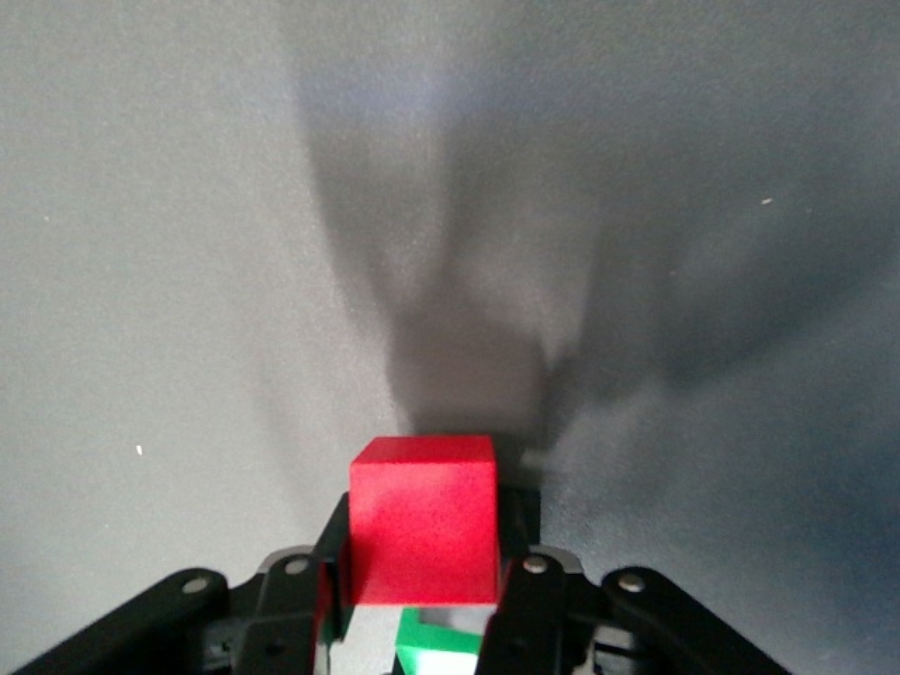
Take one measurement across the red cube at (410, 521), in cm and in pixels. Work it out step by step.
Actual size ≈ 3.6 cm
Edges: (351, 523), (497, 519)
Size in pixels = √((497 − 351)² + (523 − 519)²) = 146 px
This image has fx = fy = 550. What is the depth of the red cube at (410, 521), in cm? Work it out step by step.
Depth = focal length × actual size ÷ size in pixels = 550 × 3.6 ÷ 146 = 13.6 cm
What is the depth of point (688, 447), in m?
0.16
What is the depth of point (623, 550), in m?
0.19
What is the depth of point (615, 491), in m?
0.17
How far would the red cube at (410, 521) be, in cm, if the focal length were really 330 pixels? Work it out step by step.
Depth = focal length × actual size ÷ size in pixels = 330 × 3.6 ÷ 146 = 8.1 cm
